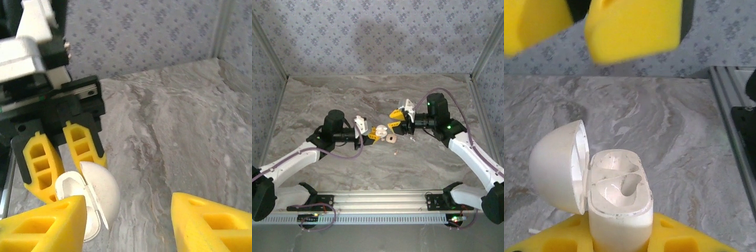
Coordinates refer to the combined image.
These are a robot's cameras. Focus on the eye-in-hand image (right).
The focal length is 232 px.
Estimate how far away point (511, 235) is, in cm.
31.7
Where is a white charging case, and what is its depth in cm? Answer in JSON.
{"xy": [619, 200], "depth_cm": 7.3}
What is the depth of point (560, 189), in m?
0.063
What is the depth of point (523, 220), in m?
0.333
